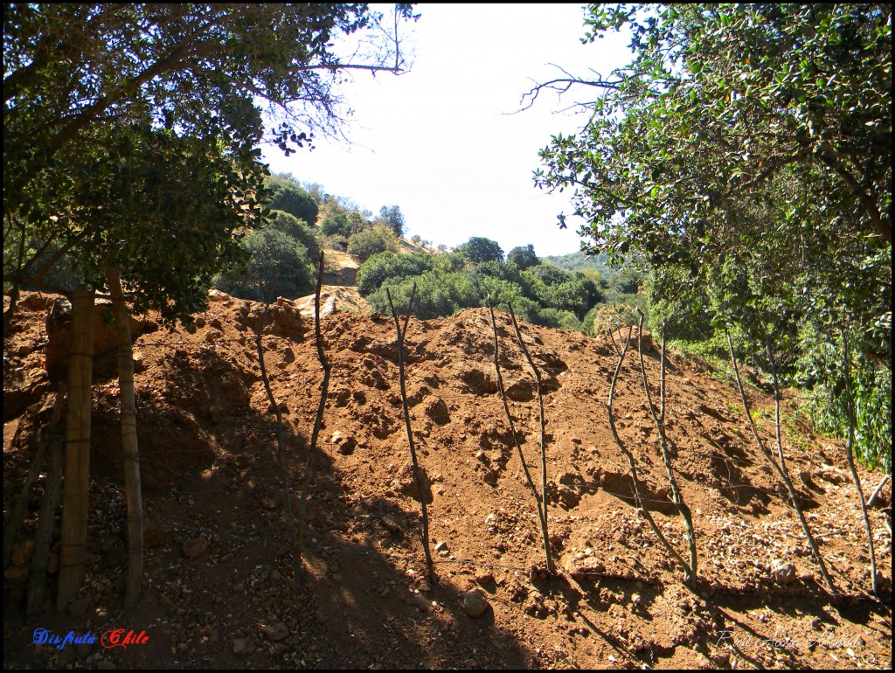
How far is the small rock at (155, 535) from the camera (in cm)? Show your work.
Edge pixels: (155, 520), (155, 548)
Actual span: about 18.8 cm
Apparent span = 548 - 520 = 28 px
Focal length: about 580 px
Distance from the camera = focal length * actual span / apparent span = 580 * 18.8 / 28 = 389.4 cm
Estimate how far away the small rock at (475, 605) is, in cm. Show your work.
Edge pixels: (475, 588), (475, 619)
Actual span: about 20.8 cm
Apparent span = 619 - 588 = 31 px
Distance from the camera = focal length * actual span / apparent span = 580 * 20.8 / 31 = 389.2 cm
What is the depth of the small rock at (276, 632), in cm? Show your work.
Edge pixels: (261, 631), (289, 631)
Actual span: about 16.4 cm
Apparent span = 289 - 261 = 28 px
Distance from the camera = focal length * actual span / apparent span = 580 * 16.4 / 28 = 339.7 cm
